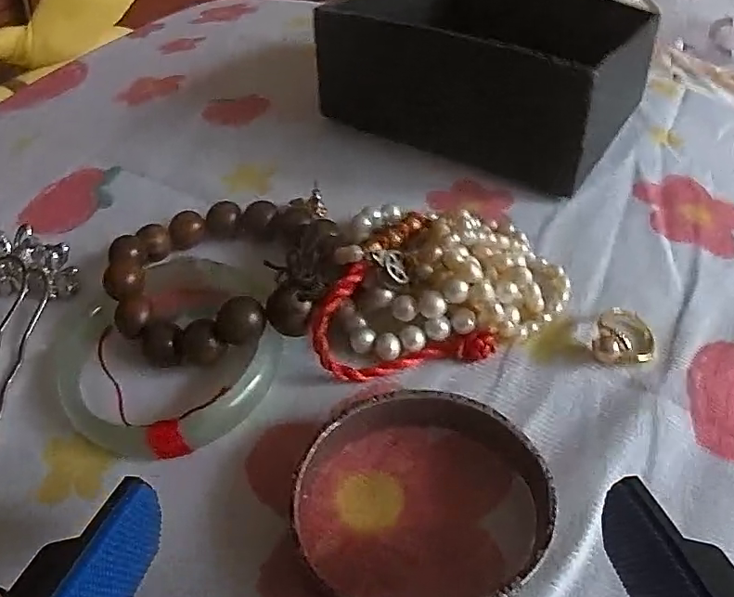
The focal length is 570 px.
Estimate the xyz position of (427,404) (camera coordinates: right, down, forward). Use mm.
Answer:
(15, 26, 140)

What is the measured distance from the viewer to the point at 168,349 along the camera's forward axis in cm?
15.8

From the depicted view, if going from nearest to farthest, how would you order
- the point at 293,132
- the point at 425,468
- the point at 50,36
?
the point at 425,468 < the point at 293,132 < the point at 50,36

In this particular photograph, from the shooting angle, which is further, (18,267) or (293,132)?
(293,132)

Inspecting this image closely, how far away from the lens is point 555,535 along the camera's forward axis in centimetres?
12.2

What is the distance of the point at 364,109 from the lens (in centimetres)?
24.7

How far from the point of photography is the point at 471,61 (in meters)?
0.20

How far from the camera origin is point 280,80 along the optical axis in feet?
1.01

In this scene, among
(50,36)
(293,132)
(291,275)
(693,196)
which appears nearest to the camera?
(291,275)

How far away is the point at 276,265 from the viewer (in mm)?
193

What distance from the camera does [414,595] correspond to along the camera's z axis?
0.11 m

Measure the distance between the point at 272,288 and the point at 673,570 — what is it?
14.4 centimetres

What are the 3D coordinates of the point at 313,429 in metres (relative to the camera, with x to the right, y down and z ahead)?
(-0.014, 0.034, 0.147)

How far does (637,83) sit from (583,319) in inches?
5.94

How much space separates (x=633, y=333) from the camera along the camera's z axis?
0.17 meters

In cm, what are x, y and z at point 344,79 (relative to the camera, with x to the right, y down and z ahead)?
(-1.0, -9.8, 24.3)

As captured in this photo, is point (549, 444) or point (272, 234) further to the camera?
point (272, 234)

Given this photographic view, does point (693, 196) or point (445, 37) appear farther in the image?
point (693, 196)

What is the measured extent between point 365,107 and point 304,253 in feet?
0.33

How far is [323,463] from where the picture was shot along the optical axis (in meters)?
0.14

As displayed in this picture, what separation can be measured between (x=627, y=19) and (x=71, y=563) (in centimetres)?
31.5

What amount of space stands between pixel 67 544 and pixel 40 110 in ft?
1.08

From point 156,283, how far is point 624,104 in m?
0.21
